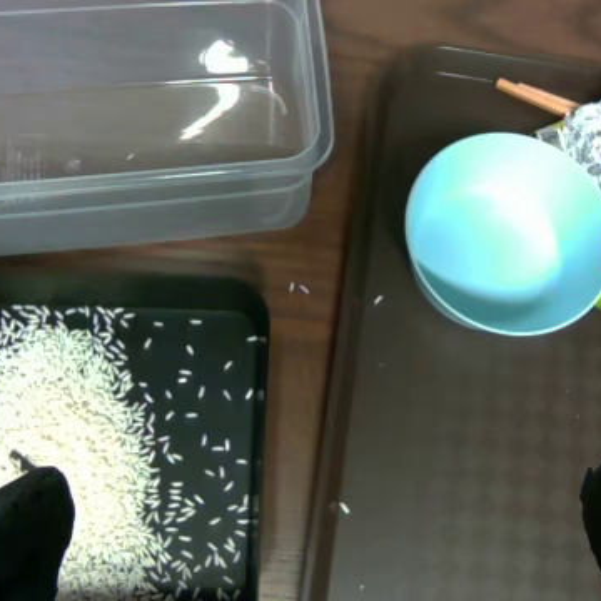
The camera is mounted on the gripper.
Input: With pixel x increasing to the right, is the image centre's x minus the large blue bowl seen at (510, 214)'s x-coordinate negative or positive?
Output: Negative.
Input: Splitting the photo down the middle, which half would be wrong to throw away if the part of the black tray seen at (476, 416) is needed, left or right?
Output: Right.
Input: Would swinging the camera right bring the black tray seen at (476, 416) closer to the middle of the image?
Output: Yes.
